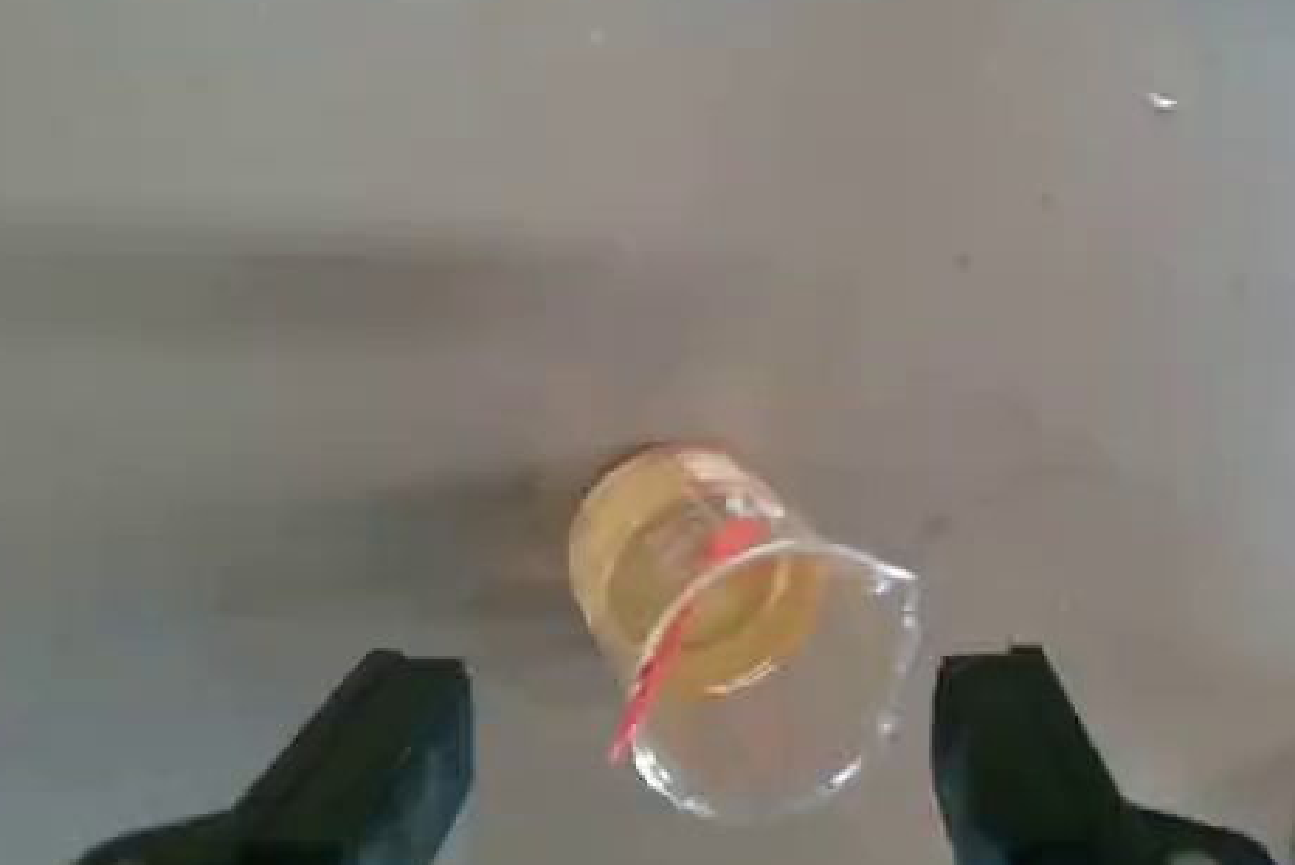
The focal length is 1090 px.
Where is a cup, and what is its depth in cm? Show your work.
Pixel: (744, 643)
Edge pixels: (570, 544), (879, 745)
Apparent size = √((879 - 570)² + (745 - 544)²) = 369 px
Real size ≈ 11.0 cm
Distance from the camera = focal length · real size / apparent size = 1090 · 11.0 / 369 = 32.5 cm
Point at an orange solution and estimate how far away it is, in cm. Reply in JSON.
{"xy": [677, 564], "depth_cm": 28.5}
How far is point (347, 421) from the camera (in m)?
0.314
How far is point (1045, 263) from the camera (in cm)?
38.9
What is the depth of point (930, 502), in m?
0.393
